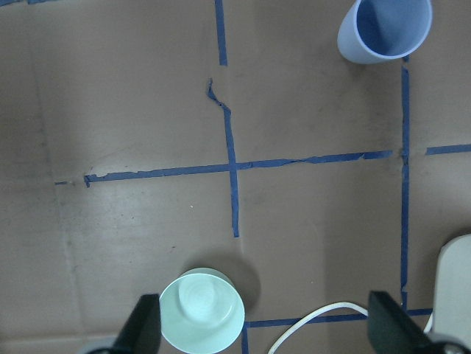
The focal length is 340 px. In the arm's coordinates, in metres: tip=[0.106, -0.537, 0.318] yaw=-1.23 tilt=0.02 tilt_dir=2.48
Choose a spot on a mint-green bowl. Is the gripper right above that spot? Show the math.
Mint-green bowl: at (202, 308)
Spot straight below the gripper: (251, 194)
Error right in the picture: about -0.073 m
Error up in the picture: about -0.169 m
Picture right, in the arm's axes = (cos(yaw), sin(yaw)) = (cos(-1.23), sin(-1.23)) = (0.334, -0.942)
Picture up, in the arm's axes = (-sin(yaw), cos(yaw)) = (0.942, 0.334)
Move = error right * picture right + error up * picture up = -0.073 * (0.334, -0.942) + (-0.169) * (0.942, 0.334) = (-0.184, 0.012) m
Goal = tip + move = (0.106, -0.537) + (-0.184, 0.012) = (-0.078, -0.525) m
Length of the move = sqrt((-0.184)^2 + 0.012^2) = 0.184 m
Lined up (within 0.02 m)? 0.184 >= 0.02, so no
